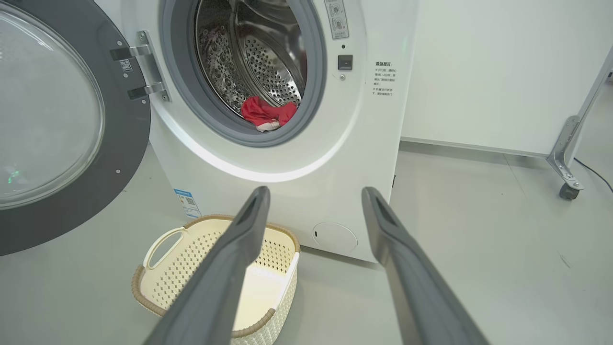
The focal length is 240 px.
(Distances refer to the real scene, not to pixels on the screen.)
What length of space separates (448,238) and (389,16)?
1.855 ft

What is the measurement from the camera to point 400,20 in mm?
273

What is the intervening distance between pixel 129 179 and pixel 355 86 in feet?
1.458

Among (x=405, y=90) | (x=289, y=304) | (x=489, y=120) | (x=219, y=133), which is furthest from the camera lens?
(x=489, y=120)

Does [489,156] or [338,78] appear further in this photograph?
[489,156]

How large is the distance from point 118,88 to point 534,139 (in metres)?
1.175

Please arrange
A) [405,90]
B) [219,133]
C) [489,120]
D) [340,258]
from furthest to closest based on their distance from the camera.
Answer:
[489,120] > [340,258] > [219,133] > [405,90]

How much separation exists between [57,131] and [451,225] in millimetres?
859

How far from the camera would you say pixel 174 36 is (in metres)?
0.411

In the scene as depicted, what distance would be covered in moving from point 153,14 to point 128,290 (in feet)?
1.901

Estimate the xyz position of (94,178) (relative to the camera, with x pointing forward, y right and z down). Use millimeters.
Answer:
(389, -360, 16)

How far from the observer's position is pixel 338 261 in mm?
563

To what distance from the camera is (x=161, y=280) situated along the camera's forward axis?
440 millimetres

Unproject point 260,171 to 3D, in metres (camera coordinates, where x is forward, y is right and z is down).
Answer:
(0.505, -0.098, 0.004)

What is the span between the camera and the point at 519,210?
67.8 centimetres

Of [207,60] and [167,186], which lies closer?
[207,60]

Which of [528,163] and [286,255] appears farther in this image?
[528,163]

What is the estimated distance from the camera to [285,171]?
0.481 m

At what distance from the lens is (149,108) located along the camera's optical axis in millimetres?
450

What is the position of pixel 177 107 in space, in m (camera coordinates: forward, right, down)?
(0.486, -0.266, -0.130)

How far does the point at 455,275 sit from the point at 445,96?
58.9cm

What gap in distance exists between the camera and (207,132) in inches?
19.75

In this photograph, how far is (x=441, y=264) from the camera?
0.547m
